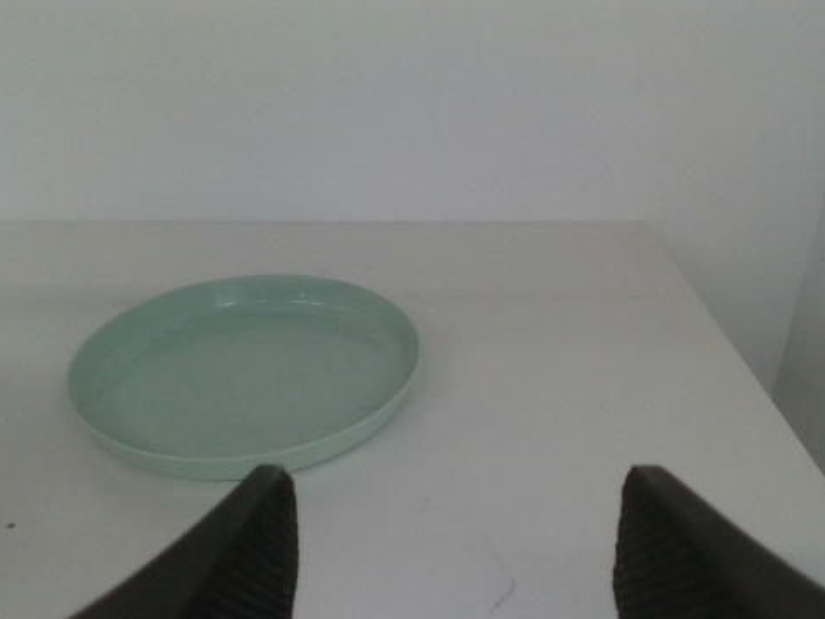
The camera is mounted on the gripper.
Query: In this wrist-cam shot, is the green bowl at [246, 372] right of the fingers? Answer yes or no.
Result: no
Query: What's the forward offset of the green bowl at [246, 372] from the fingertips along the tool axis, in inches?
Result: That'd be 12.1 in.
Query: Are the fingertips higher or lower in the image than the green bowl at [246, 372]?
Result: The fingertips are lower in the image.
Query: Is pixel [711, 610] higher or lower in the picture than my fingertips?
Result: In the picture, pixel [711, 610] appears lower than the fingertips.
